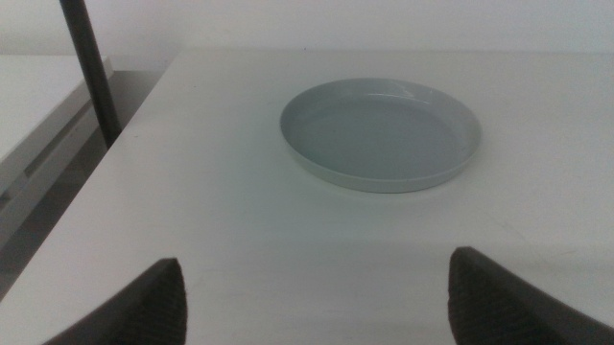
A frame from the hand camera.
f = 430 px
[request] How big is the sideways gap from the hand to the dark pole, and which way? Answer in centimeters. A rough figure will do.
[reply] 20cm left to line up with the dark pole.
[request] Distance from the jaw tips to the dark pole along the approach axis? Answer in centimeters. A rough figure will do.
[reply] About 31cm.
